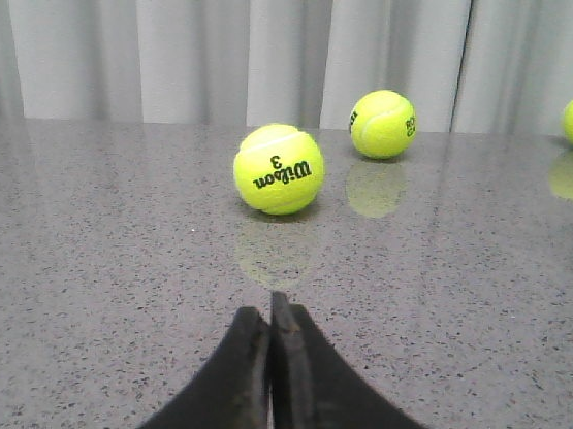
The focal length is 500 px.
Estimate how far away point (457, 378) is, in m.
0.234
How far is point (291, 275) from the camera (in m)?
0.324
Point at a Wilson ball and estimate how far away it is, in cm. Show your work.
Position in the image: (280, 168)
Edge pixels: (233, 169), (324, 169)
Span in pixels = 324 − 233 = 91 px
Physical span ≈ 7.0 cm
Distance = focal length × physical span ÷ span in pixels = 500 × 7.0 ÷ 91 = 38.5 cm
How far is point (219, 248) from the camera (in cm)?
35.8
